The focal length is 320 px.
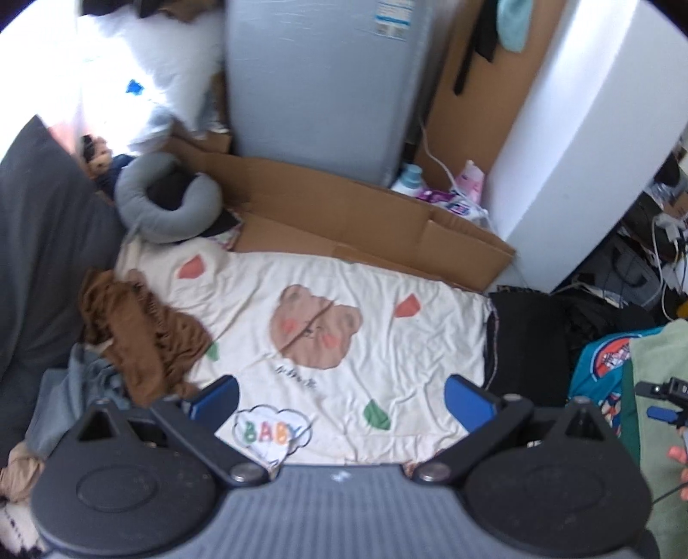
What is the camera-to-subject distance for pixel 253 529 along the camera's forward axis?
0.041 metres

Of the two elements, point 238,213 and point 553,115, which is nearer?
point 553,115

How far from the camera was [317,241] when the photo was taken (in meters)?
0.873

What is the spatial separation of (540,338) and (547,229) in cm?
27.3

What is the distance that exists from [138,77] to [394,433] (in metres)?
1.034

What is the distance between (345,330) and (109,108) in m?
0.843

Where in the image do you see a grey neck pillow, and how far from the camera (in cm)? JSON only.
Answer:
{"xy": [165, 201], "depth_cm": 69.9}

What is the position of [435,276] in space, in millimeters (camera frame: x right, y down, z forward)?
(261, -67, 844)

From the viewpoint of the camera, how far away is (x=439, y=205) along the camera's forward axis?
688 mm

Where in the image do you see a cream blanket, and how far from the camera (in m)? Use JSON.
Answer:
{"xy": [326, 280], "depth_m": 0.785}

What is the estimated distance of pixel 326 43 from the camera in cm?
50.7

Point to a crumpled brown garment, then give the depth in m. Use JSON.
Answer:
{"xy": [142, 331], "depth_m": 0.562}

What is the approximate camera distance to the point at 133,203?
62.2cm

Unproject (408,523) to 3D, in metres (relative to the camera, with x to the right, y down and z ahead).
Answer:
(0.011, 0.038, 0.043)

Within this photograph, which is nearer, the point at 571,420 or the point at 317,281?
the point at 571,420

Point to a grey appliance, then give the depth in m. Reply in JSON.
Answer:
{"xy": [318, 86], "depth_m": 0.599}

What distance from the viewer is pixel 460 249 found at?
28.97 inches

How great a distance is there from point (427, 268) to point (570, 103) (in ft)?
1.887

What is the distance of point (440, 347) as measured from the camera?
73.9cm

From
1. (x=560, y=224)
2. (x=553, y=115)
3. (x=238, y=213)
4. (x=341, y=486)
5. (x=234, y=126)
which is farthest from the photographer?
(x=238, y=213)

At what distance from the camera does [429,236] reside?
74.7cm
